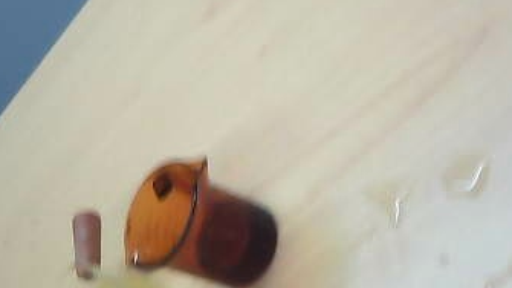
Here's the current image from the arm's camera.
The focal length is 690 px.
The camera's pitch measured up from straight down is 53 deg.
